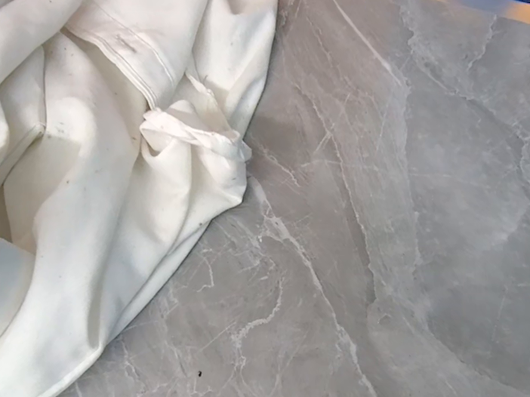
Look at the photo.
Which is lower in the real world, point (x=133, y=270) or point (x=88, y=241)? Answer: point (x=133, y=270)
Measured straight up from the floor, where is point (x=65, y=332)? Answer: 1.5 in
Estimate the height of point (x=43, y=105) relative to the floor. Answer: 2.3 in
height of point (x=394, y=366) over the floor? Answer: 0.0 in
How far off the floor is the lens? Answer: 10.4 in
